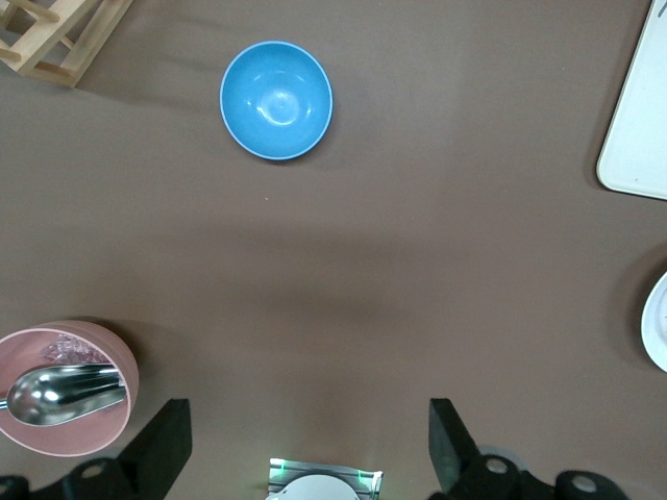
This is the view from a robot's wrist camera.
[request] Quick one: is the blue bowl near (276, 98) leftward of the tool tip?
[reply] Yes
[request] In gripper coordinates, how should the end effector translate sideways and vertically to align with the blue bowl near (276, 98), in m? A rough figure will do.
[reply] 0.07 m to the left / 0.23 m up
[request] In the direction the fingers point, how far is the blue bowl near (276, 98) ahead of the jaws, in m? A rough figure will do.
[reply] 0.37 m
